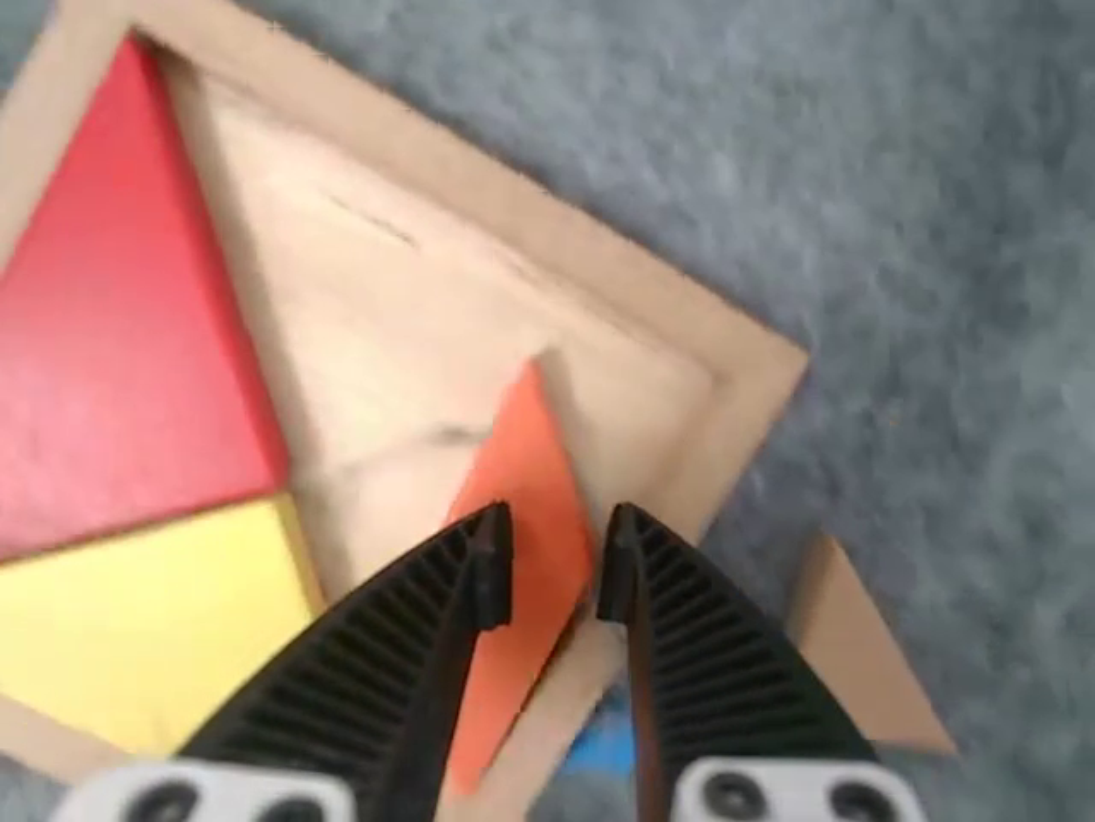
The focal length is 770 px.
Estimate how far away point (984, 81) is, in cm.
12.7
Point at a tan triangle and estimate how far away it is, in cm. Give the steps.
Position in the image: (856, 660)
Endpoints: (802, 568), (905, 746)
Size in pixels = √((905 − 802)² + (746 − 568)²) = 206 px
True size ≈ 3.6 cm
Distance = focal length × true size / size in pixels = 770 × 3.6 / 206 = 13.5 cm
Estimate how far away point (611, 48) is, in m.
0.122
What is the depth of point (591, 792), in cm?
14.2
